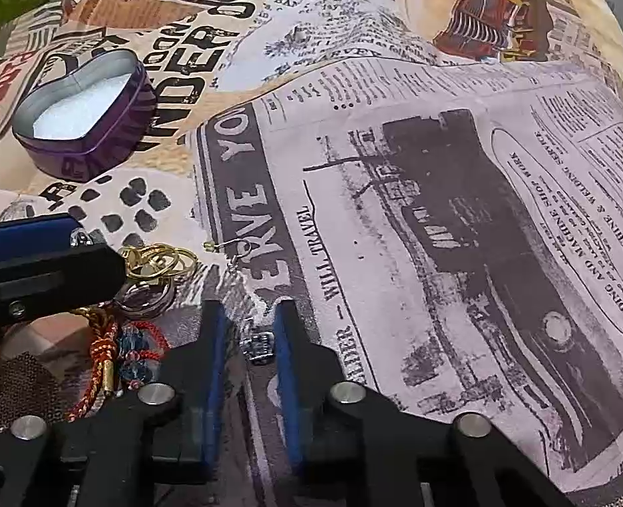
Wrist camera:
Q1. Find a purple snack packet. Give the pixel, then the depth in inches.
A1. I can't spot any purple snack packet.

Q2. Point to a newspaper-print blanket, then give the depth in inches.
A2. (456, 186), 6.9 inches

